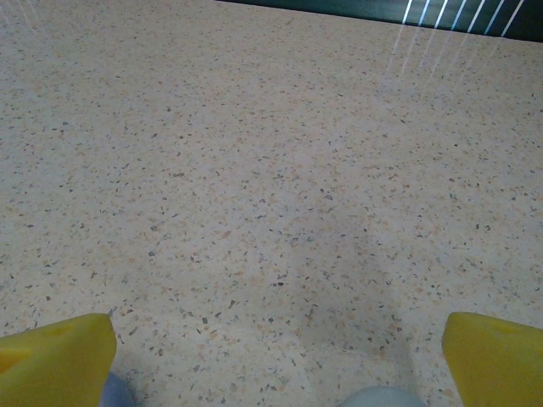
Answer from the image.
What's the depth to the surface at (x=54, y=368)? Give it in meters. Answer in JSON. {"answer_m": 0.070}
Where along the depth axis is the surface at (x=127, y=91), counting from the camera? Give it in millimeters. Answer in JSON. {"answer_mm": 282}
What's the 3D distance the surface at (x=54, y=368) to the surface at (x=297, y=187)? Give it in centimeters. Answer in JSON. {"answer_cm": 17.1}
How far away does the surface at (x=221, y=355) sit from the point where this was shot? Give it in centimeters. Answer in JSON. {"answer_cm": 15.6}
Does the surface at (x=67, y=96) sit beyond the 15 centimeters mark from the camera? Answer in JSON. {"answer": true}
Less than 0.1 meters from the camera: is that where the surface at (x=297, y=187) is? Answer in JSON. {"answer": false}
